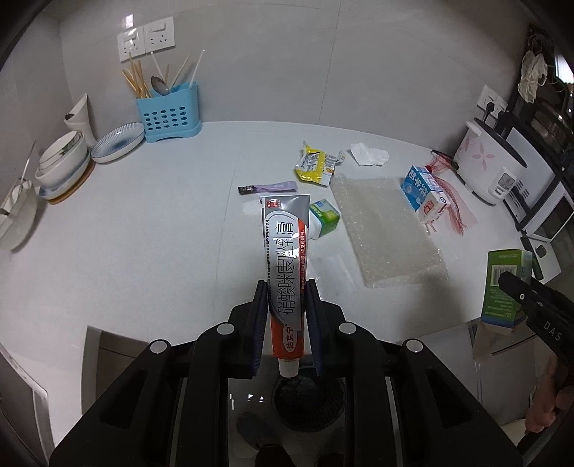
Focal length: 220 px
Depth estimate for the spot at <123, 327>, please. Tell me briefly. About 8.8 in.
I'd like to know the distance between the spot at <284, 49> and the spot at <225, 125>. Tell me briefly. Straight line: 10.1 in.
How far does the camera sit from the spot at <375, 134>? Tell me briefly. The camera is 22.8 in from the spot at <375, 134>.
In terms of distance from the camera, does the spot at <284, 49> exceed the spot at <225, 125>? No.
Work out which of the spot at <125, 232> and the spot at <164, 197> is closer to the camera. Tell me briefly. The nearer one is the spot at <125, 232>.
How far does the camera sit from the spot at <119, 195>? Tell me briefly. Depth: 14.1 in.
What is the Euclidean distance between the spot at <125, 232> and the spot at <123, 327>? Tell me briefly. Somewhere around 6.5 in.
